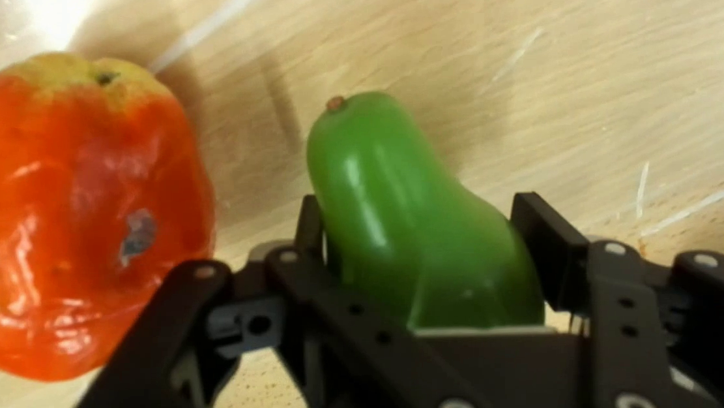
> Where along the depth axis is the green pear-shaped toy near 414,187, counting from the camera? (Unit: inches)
4.9 inches
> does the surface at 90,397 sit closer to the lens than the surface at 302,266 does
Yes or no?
Yes
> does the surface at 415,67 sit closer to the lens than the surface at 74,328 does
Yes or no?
No
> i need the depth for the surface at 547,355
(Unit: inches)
3.4 inches
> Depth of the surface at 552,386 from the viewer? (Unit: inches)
3.1 inches
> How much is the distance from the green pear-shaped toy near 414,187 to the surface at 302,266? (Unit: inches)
1.5 inches
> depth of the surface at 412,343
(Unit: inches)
3.2 inches
